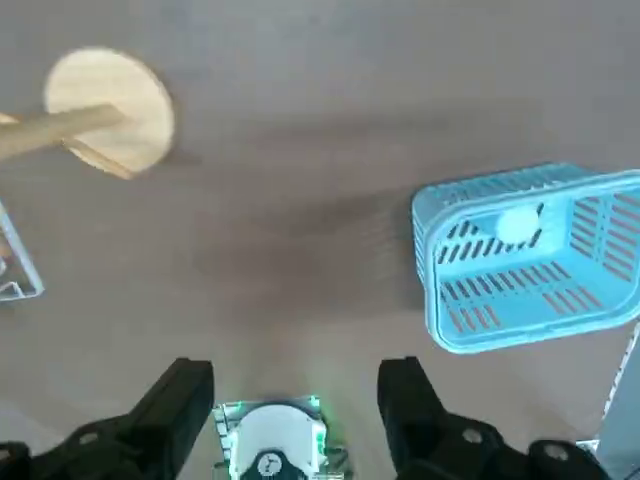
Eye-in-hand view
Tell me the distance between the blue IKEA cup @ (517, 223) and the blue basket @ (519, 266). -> 5.7 inches
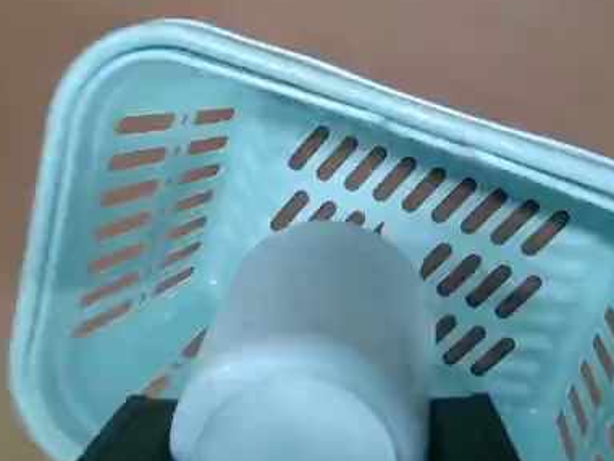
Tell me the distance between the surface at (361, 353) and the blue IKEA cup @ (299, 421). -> 0.7 inches
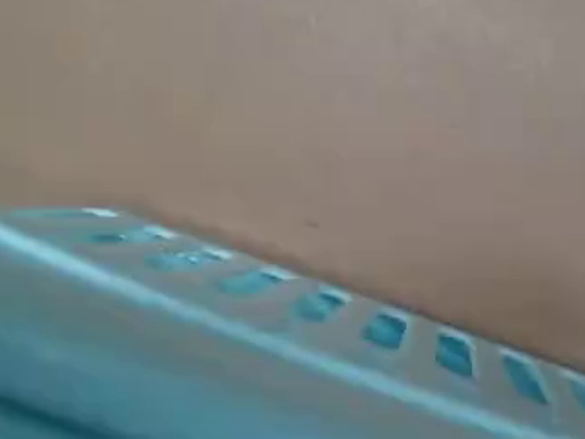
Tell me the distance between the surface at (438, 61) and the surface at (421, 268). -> 2.3 inches
